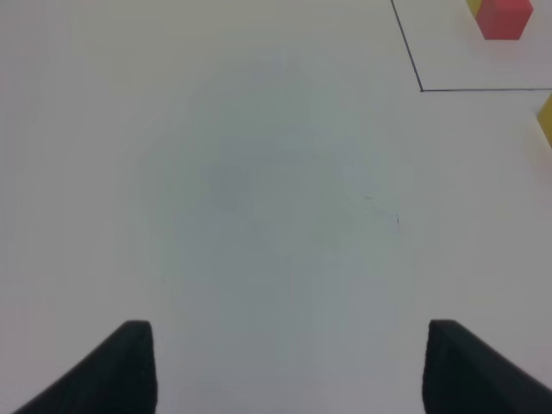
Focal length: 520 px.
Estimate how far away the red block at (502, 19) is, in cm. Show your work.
Physical span: about 5.3 cm
Opposite edges: (476, 19), (528, 19)
Span in pixels = 528 - 476 = 52 px
Distance from the camera = focal length * physical span / span in pixels = 520 * 5.3 / 52 = 53.0 cm
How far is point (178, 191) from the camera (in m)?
0.430
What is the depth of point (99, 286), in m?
0.377
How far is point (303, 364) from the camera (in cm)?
34.9
